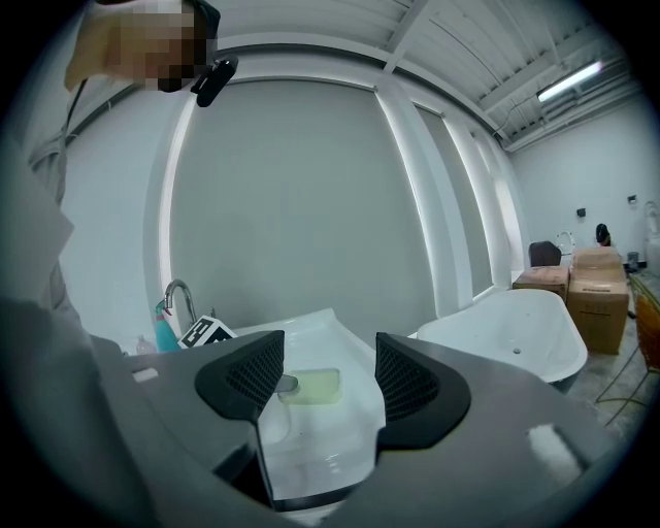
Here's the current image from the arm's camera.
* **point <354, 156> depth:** 0.863 m
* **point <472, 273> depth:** 1.036 m
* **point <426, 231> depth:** 0.949 m
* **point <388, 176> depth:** 0.921 m
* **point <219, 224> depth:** 0.633 m
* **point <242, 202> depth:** 0.671 m
